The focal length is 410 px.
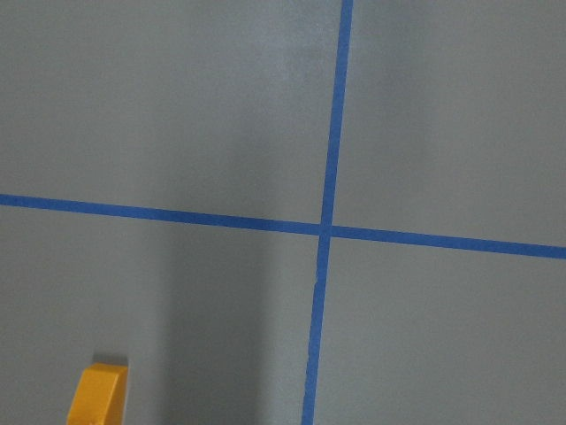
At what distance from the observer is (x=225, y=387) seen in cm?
35.5

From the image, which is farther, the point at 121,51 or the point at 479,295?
the point at 121,51

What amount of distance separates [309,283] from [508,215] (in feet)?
0.59

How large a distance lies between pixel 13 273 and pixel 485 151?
431 mm

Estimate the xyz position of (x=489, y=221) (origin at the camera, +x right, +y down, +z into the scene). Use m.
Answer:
(0.175, 0.009, 0.349)

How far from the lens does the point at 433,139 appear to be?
354mm

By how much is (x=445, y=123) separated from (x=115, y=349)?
1.149ft

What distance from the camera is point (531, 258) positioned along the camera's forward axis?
346 mm

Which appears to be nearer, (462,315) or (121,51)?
(462,315)

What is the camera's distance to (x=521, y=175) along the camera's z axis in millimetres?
349

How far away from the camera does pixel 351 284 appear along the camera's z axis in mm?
353

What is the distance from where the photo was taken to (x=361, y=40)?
1.183ft

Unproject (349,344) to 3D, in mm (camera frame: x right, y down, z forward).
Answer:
(56, 115, 351)

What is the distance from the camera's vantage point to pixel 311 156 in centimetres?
35.9

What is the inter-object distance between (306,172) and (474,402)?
0.24m

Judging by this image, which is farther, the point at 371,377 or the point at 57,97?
the point at 57,97

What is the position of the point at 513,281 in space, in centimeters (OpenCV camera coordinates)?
(19.5, 5.9, 34.7)

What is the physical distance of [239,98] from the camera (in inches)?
14.33

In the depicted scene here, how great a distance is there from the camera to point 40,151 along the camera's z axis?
37.1cm

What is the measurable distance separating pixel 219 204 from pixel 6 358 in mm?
237

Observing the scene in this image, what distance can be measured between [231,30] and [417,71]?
0.555 ft
